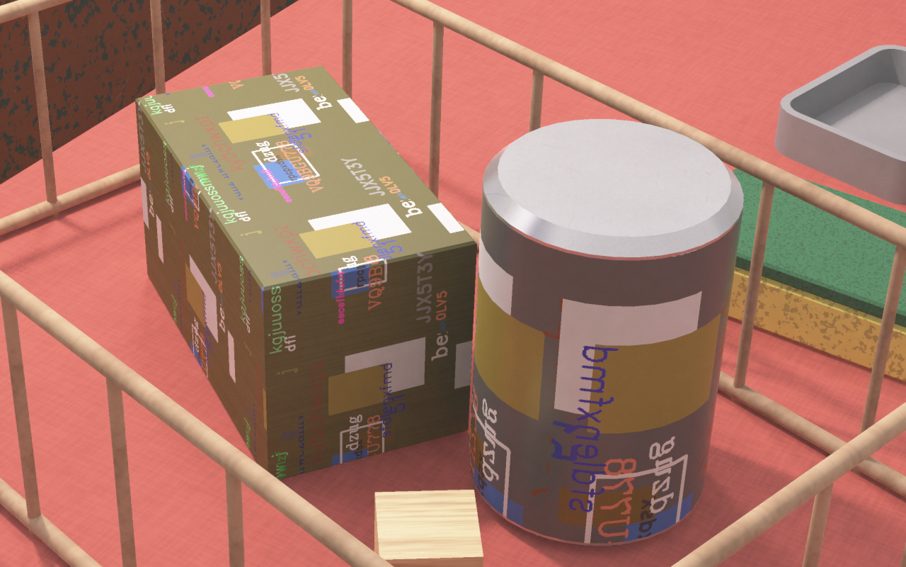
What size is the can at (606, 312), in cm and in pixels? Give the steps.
Real size ≈ 12.6 cm
Edges: (595, 546), (616, 119)
Apparent size = √((616 − 595)² + (546 − 119)²) = 428 px
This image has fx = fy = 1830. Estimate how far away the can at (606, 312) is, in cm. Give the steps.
Depth = focal length × real size / apparent size = 1830 × 12.6 / 428 = 53.9 cm
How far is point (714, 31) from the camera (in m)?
0.852
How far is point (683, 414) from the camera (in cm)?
52.8
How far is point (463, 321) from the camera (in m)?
0.569
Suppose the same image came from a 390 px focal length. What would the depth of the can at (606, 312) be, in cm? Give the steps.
Depth = focal length × real size / apparent size = 390 × 12.6 / 428 = 11.5 cm
